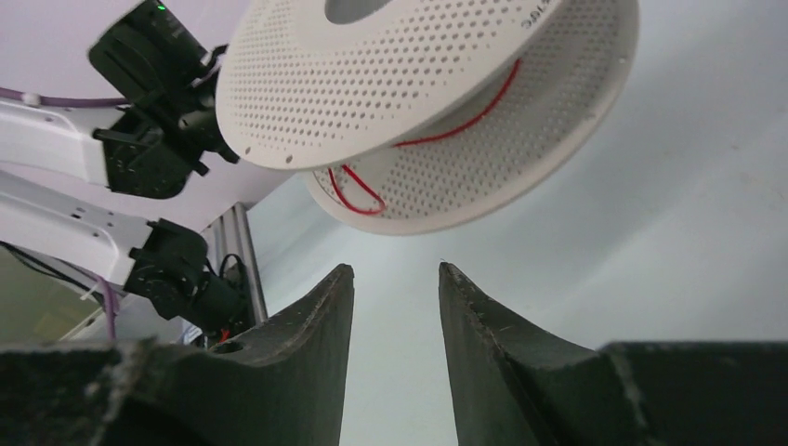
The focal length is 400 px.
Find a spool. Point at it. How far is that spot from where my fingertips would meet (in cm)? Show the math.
Where the fingertips would meet: at (395, 270), depth ≈ 14.9 cm
Spool: at (334, 90), depth ≈ 15.7 cm
Forward = object depth − fingertip depth = 15.7 − 14.9 = 0.8 cm
Right of the fingertips ≈ -2.4 cm
Down from the fingertips ≈ -7.0 cm
Total distance = √(forward² + right² + down²) = √(0.8² + (-2.4)² + (-7.0)²) = 7.4 cm
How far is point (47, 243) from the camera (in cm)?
39.7
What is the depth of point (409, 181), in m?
0.20
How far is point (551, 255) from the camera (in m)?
0.35
